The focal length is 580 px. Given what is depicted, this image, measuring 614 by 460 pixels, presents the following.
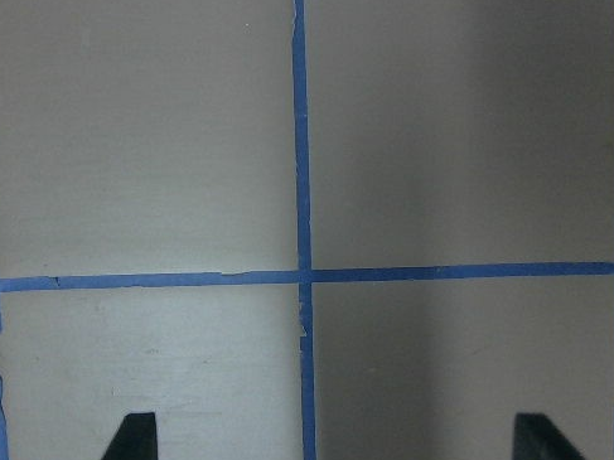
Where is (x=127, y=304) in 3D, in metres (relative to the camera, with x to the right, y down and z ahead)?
(-0.138, 0.057, 0.446)

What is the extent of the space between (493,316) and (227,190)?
0.225m

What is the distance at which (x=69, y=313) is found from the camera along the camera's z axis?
0.446m

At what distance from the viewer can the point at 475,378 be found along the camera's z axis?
0.457 m

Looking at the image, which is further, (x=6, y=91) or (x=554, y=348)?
(x=554, y=348)

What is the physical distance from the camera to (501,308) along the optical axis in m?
0.453

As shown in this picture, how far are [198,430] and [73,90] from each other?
0.912ft

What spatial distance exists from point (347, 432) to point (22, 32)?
1.289ft

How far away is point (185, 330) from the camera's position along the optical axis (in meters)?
0.449

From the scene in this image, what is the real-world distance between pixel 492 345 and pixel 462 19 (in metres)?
0.248

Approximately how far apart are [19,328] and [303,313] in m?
0.220

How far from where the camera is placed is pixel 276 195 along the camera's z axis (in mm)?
441

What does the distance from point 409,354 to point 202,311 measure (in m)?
0.162

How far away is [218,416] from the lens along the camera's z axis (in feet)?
1.495

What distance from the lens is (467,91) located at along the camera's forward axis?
0.437m

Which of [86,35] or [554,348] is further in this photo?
[554,348]

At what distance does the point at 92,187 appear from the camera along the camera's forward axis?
437mm

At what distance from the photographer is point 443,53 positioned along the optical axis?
434 mm

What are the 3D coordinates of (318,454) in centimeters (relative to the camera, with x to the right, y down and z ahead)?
(0.9, 17.5, 46.0)

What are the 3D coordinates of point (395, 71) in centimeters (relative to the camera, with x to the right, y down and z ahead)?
(6.6, -11.9, 43.4)
